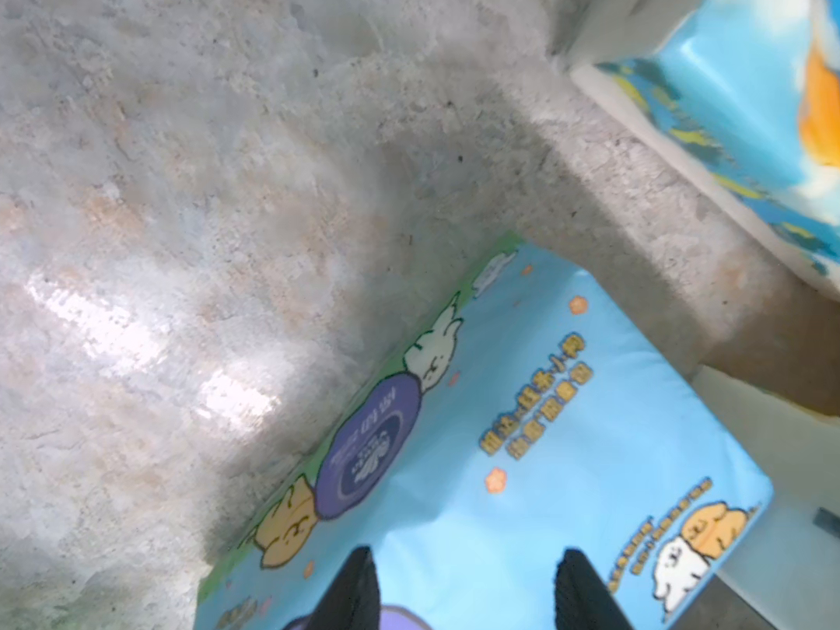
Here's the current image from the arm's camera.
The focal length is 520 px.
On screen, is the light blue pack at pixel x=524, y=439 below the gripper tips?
No.
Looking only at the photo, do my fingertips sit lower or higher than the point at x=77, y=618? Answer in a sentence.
The fingertips are higher in the photo.
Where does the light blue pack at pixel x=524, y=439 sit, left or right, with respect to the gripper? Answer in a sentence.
The lateral correction needed for the light blue pack at pixel x=524, y=439 is to the right.
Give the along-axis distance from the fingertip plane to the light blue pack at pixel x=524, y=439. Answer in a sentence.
In the gripper's forward direction, the gap from the tips to the light blue pack at pixel x=524, y=439 measures 0.03 m.
